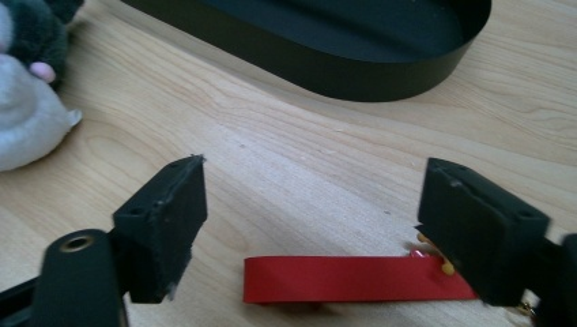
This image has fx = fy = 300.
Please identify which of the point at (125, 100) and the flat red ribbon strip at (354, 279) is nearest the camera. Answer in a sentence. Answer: Weighing the point at (125, 100) against the flat red ribbon strip at (354, 279) for camera distance, the nearer is the flat red ribbon strip at (354, 279).
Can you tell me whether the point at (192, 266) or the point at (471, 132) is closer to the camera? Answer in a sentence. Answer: Comparing the point at (192, 266) and the point at (471, 132), the smaller distance from the camera belongs to the point at (192, 266).
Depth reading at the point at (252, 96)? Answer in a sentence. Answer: Relative to the camera, the point at (252, 96) sits at a depth of 172 millimetres.
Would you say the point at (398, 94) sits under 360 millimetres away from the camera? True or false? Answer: True.
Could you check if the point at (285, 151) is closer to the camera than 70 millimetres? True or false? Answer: False.
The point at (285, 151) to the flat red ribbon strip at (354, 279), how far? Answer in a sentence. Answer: The flat red ribbon strip at (354, 279) lies at a distance from the point at (285, 151) of about 70 millimetres.
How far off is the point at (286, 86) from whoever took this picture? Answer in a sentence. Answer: From where the picture was taken, the point at (286, 86) is about 177 millimetres away.
